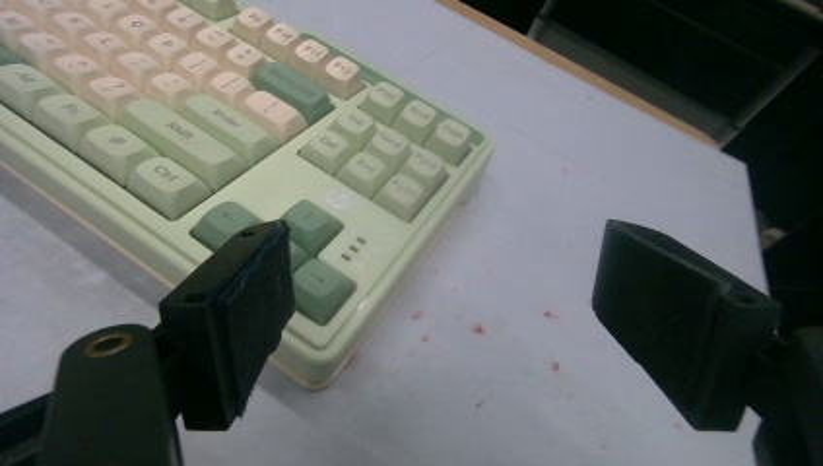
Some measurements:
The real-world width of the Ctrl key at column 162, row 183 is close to 2.2 cm.
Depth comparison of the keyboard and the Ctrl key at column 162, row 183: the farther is the keyboard.
